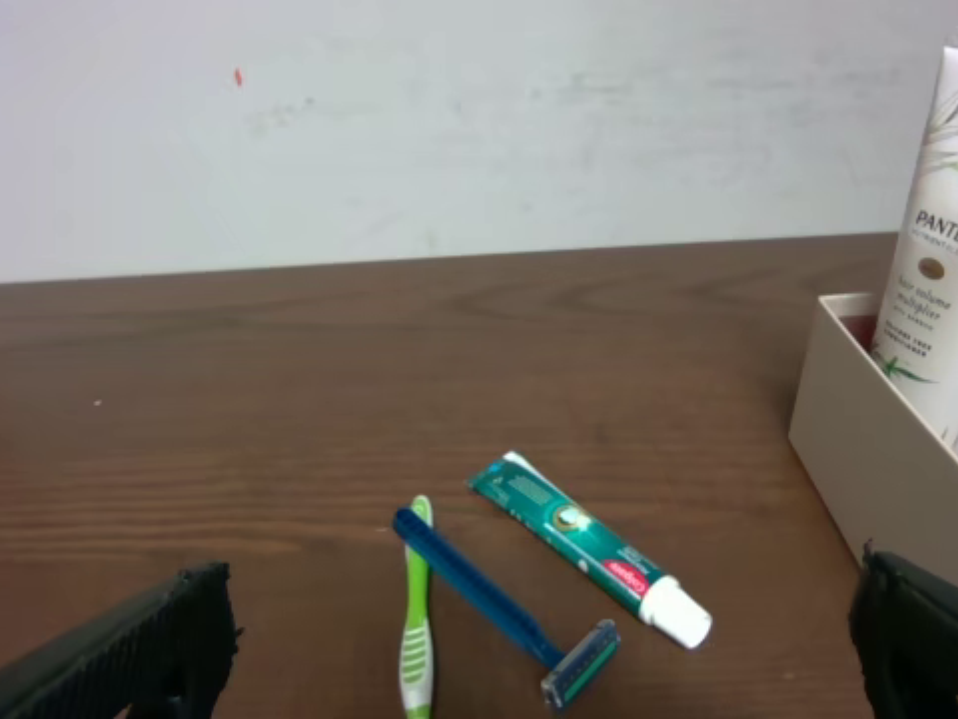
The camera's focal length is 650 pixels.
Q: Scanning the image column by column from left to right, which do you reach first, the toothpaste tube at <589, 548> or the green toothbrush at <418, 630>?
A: the green toothbrush
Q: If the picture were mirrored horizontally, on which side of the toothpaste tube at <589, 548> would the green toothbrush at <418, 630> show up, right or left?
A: right
